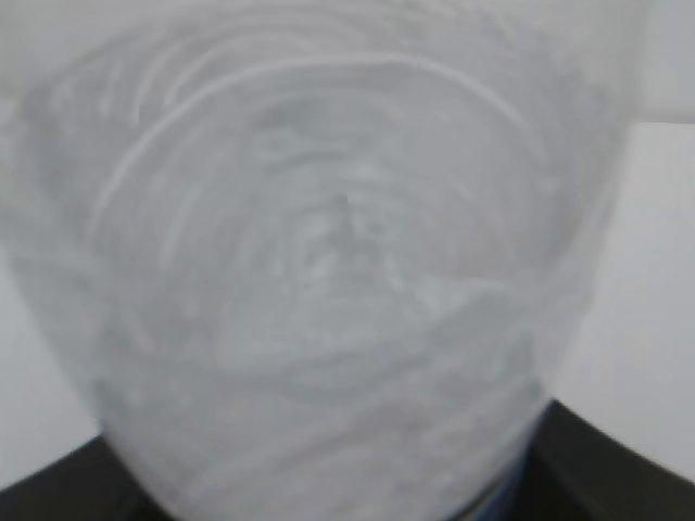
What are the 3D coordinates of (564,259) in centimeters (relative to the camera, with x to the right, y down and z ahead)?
(11.6, 1.0, 29.0)

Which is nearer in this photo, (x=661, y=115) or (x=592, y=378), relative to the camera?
(x=592, y=378)

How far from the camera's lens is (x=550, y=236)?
0.301m

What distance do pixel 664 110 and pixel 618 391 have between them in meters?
0.267

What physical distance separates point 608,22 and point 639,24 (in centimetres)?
2.0

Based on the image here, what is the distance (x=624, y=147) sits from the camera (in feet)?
1.229

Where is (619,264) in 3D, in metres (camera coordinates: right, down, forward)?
(0.145, 0.013, 0.289)

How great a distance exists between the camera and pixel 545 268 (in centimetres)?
28.4

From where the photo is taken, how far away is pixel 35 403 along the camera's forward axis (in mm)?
238

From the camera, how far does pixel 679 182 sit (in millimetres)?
342

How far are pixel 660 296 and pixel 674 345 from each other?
1.25 inches

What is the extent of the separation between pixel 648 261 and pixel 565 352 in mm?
86

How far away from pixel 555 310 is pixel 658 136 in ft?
0.667

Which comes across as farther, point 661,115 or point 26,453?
point 661,115

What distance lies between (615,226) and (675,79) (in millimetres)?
152

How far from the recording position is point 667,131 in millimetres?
390

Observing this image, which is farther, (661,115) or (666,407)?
(661,115)

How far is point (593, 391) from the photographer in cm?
23.0

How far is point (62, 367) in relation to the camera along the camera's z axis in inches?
9.96

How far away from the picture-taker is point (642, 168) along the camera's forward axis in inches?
14.00

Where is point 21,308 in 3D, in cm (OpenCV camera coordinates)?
(-17.4, 3.6, 28.4)
